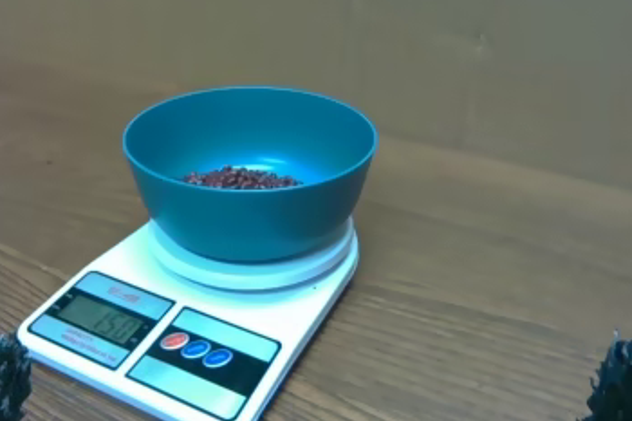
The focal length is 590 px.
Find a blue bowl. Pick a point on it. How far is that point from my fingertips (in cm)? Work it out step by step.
Where the fingertips would meet: pixel (315, 369), depth ~ 9.5 cm
Blue bowl: pixel (288, 130), depth ~ 46.7 cm
Forward = object depth - fingertip depth = 46.7 - 9.5 = 37.2 cm
Right of the fingertips ~ -2.3 cm
Down from the fingertips ~ -5.3 cm
Distance = sqrt(forward**2 + right**2 + down**2) = sqrt(37.2**2 + (-2.3)**2 + (-5.3)**2) = 37.6 cm
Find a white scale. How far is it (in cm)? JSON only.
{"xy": [174, 327], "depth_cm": 33.8}
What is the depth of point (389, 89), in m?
0.657
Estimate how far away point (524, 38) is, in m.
0.575
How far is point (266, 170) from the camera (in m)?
0.467
